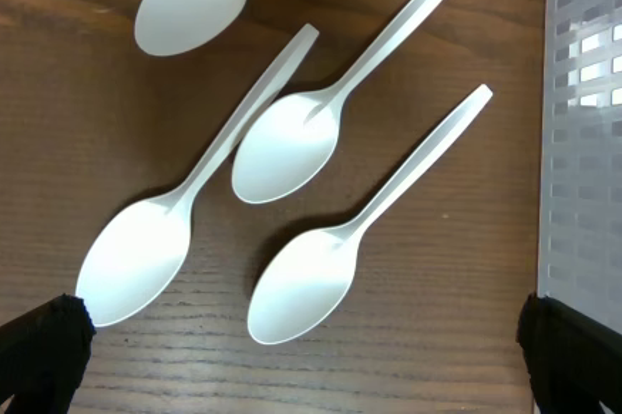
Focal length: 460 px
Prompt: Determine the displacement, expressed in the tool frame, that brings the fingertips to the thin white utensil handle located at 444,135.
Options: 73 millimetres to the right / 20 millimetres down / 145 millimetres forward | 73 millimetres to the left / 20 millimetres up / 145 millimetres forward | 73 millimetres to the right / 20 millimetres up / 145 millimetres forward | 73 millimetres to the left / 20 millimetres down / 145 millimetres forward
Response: 73 millimetres to the right / 20 millimetres down / 145 millimetres forward

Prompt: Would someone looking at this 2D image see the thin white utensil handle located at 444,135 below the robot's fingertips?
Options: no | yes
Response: no

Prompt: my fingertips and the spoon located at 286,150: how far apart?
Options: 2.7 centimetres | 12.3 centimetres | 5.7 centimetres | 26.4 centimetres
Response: 12.3 centimetres

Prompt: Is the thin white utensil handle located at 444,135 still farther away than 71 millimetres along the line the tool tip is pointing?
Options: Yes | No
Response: Yes

